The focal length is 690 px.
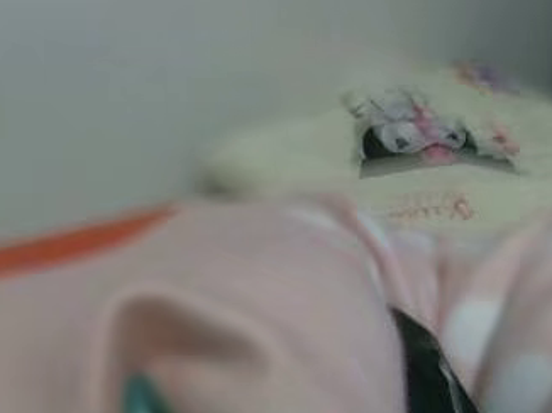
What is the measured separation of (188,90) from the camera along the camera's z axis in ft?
2.927

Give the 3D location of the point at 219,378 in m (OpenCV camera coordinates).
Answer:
(-0.005, 0.016, 0.065)

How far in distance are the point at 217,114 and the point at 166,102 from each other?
0.273ft

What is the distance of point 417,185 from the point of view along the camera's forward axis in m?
0.857

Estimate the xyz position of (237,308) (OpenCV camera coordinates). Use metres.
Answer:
(-0.004, 0.010, 0.069)

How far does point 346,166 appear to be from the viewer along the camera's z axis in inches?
35.33

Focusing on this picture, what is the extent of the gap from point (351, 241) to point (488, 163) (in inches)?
32.93

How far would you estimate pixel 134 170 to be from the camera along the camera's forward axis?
88.4 centimetres

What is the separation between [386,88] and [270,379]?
101.5 centimetres

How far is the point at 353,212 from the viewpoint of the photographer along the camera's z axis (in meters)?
0.124

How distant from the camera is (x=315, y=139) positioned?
0.929 meters

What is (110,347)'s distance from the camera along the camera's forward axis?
73mm

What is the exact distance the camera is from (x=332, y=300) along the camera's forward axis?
75 mm

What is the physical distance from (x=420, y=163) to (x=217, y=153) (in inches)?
10.71

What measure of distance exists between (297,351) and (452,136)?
925 mm

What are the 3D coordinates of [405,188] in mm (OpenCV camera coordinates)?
(162, -22, 851)

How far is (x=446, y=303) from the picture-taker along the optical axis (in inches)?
4.23

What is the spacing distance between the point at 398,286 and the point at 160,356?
1.93 inches
